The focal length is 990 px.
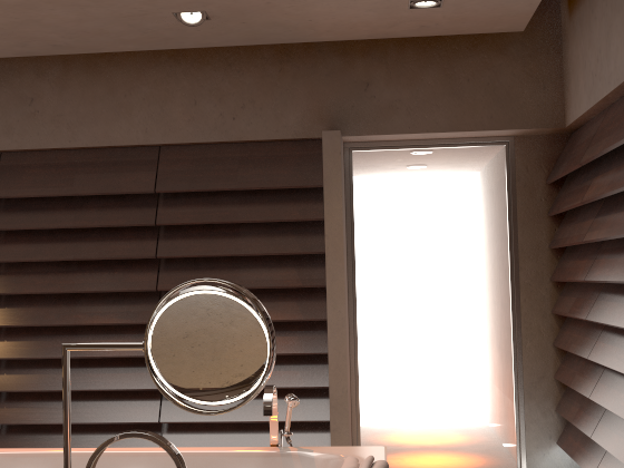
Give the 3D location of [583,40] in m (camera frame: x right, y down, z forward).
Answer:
(1.38, -0.98, 5.08)

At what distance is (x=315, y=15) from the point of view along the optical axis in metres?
4.93

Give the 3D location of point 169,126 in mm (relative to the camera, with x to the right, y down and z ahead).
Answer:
(-836, -633, 5777)

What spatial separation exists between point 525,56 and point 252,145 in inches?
64.6

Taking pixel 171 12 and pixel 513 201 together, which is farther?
pixel 513 201

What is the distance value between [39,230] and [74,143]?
0.56 metres

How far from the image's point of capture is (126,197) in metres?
5.79

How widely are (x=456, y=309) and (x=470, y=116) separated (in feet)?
3.75

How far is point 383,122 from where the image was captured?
224 inches

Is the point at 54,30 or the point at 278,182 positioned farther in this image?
the point at 278,182

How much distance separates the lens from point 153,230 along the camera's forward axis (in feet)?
18.9

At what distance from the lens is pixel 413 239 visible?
594cm

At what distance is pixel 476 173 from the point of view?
593 centimetres

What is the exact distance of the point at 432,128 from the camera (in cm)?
567

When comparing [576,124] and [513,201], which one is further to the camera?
[513,201]

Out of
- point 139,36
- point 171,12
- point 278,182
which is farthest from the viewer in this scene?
point 278,182

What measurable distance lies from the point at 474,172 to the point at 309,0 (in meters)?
1.76

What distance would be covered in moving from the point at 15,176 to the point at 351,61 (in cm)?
210

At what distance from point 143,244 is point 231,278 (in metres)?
0.56

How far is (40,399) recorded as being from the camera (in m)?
5.76

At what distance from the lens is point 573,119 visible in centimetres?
540

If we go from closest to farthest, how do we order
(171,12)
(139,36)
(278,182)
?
(171,12) → (139,36) → (278,182)

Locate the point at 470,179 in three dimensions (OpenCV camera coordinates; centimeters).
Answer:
(94, -32, 593)
